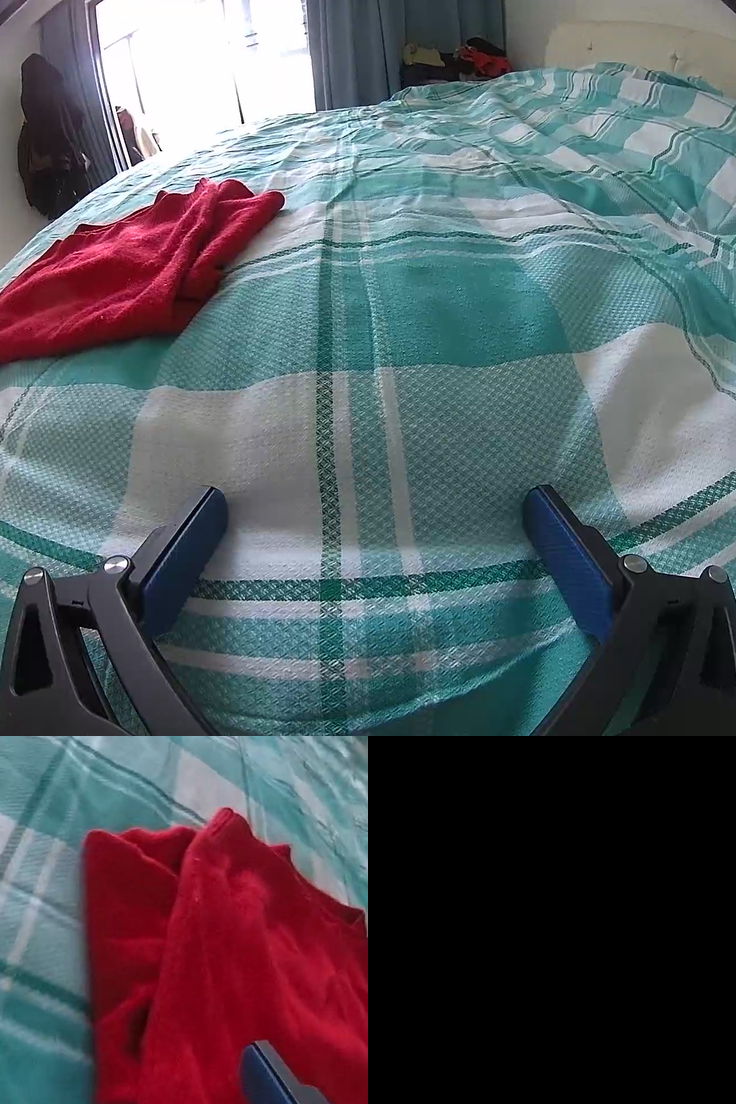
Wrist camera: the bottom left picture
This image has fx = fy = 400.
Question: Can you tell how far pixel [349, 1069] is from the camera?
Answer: approximately 9.9 inches

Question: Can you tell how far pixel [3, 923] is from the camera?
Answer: approximately 6.4 inches

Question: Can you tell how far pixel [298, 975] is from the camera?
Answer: approximately 10.6 inches

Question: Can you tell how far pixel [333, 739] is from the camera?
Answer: approximately 39.9 inches

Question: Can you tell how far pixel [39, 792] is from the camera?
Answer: approximately 8.3 inches

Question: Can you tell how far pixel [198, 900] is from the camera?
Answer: approximately 8.8 inches

